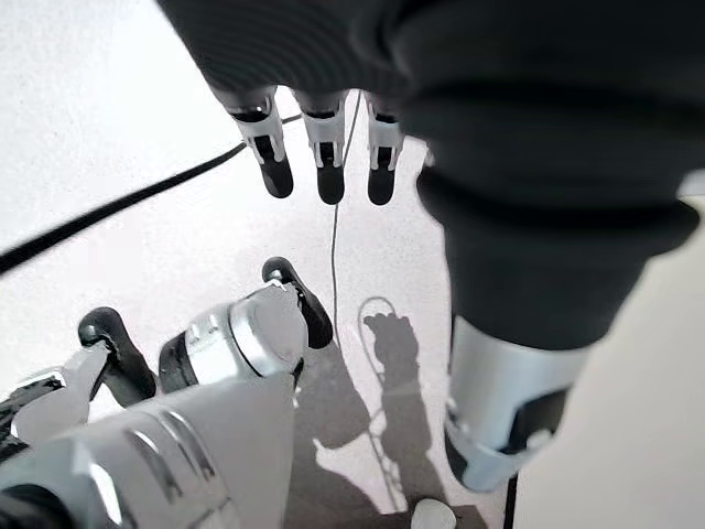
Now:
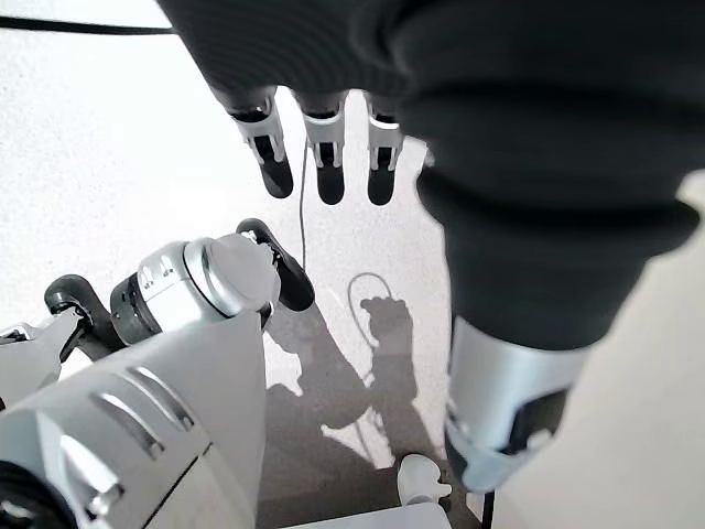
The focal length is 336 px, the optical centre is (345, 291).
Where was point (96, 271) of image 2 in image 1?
[126, 305]
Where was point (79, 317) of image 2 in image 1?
[108, 352]
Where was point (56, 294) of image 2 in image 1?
[89, 327]
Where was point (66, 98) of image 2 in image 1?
[110, 144]
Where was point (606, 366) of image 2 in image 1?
[628, 418]
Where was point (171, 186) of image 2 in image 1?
[201, 226]
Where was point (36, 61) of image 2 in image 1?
[85, 110]
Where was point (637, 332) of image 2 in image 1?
[659, 386]
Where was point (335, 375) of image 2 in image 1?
[349, 412]
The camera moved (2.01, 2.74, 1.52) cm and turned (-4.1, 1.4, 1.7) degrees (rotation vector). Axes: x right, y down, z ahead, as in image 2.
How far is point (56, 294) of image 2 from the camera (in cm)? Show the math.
Same point in image 1: (89, 327)
Lens distortion: too large to triangulate
Depth ≈ 58.4 cm
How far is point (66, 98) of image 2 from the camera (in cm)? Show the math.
Same point in image 1: (110, 144)
Lens distortion: too large to triangulate
Depth ≈ 58.1 cm
